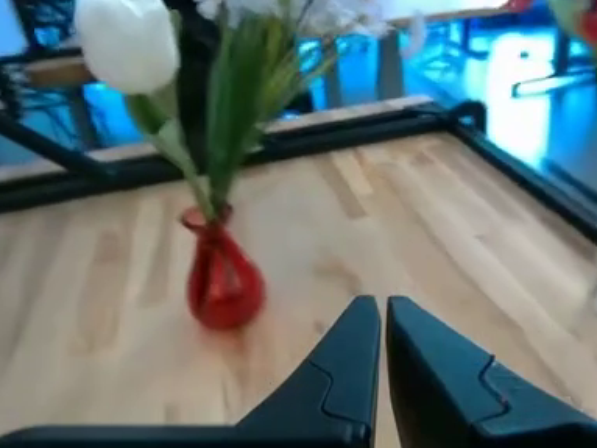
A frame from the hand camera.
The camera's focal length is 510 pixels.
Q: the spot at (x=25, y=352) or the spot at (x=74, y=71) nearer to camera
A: the spot at (x=25, y=352)
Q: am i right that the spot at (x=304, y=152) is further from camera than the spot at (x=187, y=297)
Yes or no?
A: yes
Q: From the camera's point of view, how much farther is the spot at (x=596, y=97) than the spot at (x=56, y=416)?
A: 113.8 inches
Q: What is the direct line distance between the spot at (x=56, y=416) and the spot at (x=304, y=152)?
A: 19.1 inches
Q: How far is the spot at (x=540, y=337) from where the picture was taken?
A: 14.7 inches
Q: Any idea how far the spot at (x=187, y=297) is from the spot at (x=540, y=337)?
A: 11.3 inches
